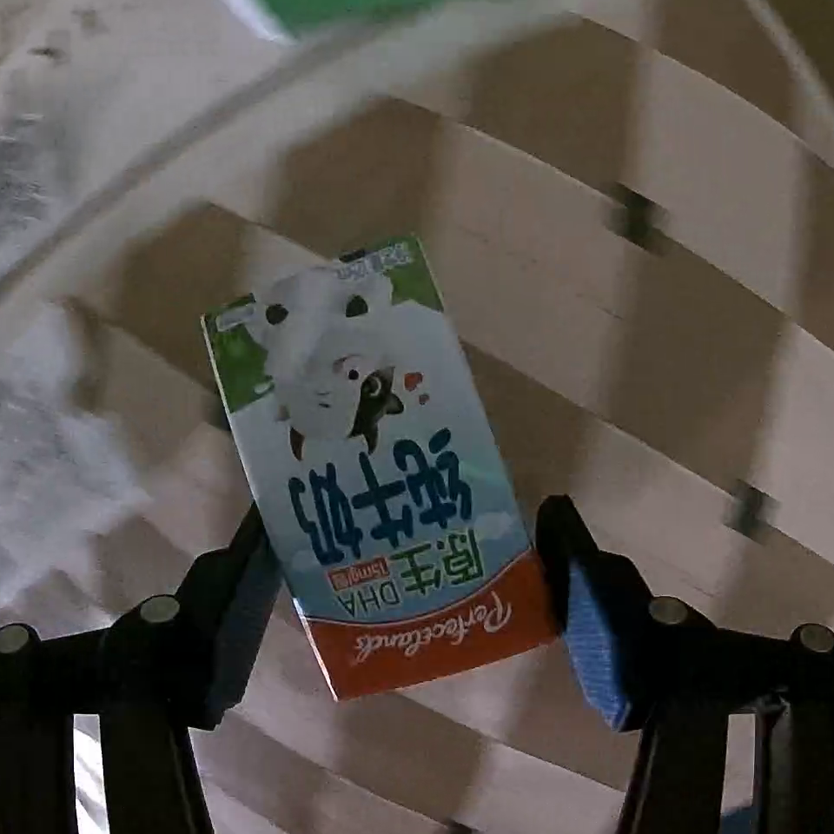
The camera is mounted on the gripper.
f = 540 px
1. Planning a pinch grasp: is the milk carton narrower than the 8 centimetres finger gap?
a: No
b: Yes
b
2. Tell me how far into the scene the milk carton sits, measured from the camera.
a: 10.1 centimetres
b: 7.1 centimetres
a
